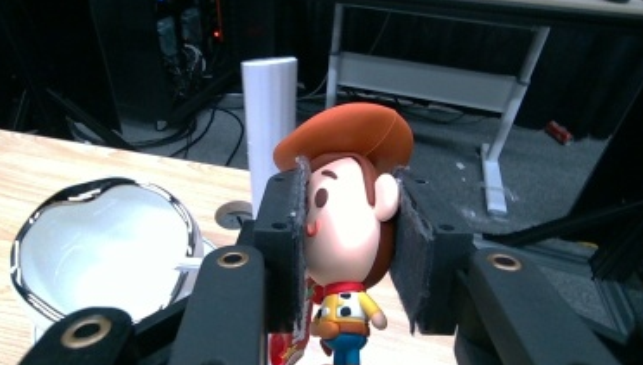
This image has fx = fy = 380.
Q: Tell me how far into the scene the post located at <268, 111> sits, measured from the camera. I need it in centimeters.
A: The depth is 14.2 centimeters.
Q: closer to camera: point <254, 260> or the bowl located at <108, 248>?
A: Point <254, 260> is closest.
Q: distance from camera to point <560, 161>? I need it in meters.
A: 1.669 meters or so.
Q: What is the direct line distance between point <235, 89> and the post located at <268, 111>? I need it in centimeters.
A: Roughly 200.8 centimeters.
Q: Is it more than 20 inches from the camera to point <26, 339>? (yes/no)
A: no
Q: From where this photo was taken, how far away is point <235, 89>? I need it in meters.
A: About 2.040 meters from the camera.
